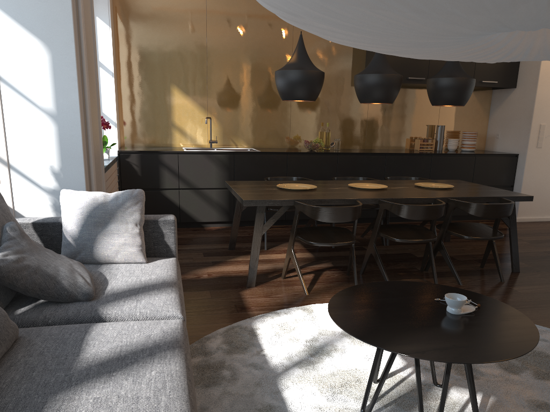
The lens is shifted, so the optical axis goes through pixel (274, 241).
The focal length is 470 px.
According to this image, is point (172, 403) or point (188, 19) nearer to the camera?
point (172, 403)

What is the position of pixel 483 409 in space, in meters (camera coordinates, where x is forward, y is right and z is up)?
(2.15, 0.94, -0.76)

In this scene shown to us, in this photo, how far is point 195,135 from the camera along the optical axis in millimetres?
5968

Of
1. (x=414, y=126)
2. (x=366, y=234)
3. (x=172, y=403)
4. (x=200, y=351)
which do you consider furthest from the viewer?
(x=414, y=126)

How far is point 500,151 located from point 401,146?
1379 millimetres

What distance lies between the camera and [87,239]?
2.65 m

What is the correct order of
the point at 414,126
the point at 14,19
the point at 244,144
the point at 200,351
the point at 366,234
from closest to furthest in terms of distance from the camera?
1. the point at 200,351
2. the point at 14,19
3. the point at 366,234
4. the point at 244,144
5. the point at 414,126

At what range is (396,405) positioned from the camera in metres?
2.16

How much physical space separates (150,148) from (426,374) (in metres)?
4.19

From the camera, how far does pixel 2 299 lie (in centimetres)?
204

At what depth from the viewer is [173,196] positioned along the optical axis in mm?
5402

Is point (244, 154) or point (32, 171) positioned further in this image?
point (244, 154)

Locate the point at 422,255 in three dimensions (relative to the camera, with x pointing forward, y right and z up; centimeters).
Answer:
(464, 144, -14)

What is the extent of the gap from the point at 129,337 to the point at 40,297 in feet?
1.74

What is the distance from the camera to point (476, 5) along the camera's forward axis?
0.81 metres

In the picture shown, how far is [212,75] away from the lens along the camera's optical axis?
19.1 ft

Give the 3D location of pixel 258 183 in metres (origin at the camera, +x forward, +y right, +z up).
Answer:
(4.41, -0.15, 0.54)

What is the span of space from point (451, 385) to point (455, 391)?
6cm

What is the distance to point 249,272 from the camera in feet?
12.0

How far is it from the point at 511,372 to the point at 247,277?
1910mm

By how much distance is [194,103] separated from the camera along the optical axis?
5866mm

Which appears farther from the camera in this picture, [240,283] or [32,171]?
[240,283]

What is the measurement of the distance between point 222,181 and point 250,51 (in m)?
1.72
